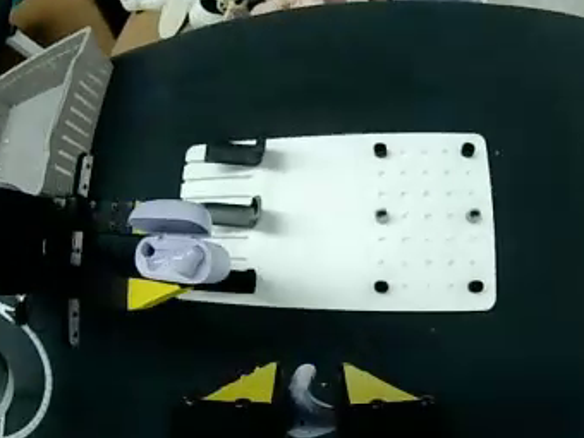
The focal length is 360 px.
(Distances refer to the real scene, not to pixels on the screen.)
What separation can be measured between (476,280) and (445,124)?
150mm

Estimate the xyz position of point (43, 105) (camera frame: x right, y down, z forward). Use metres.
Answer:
(-0.434, -0.200, 0.503)

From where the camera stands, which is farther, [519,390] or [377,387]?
[519,390]

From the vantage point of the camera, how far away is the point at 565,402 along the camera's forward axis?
0.751 ft

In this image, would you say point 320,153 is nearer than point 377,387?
No

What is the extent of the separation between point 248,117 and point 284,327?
21.7 centimetres

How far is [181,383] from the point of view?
32.7 cm

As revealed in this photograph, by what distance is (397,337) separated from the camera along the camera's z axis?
11.31 inches

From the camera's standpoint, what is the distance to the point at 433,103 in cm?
32.4

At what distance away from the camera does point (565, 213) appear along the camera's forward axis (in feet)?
0.88

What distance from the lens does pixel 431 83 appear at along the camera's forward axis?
0.33 metres

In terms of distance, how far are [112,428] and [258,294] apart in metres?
0.26

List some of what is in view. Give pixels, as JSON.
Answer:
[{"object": "small white earbud", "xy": [306, 395]}]

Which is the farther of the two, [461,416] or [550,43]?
[550,43]

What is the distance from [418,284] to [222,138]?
0.805 feet

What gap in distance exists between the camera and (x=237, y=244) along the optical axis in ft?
1.10

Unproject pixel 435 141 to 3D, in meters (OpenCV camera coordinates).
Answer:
(0.130, -0.071, 0.307)

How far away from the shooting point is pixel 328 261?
1.014 feet
